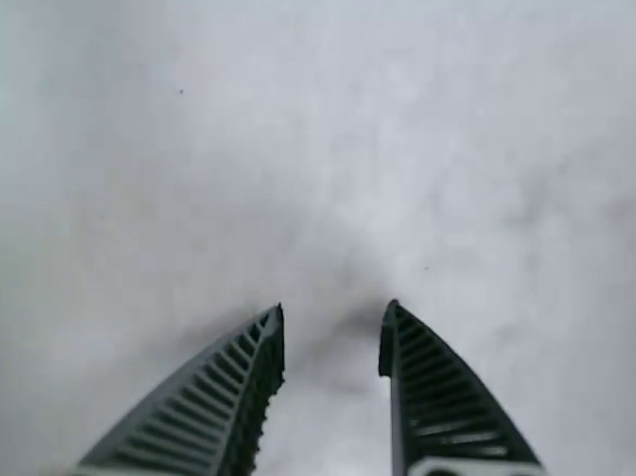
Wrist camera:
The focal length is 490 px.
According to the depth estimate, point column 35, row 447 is 0.14 m from the camera.
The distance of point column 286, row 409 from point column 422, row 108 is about 0.09 m.
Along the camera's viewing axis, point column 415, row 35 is 0.13 m out.
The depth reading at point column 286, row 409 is 0.14 m.
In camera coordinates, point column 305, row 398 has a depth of 0.14 m.
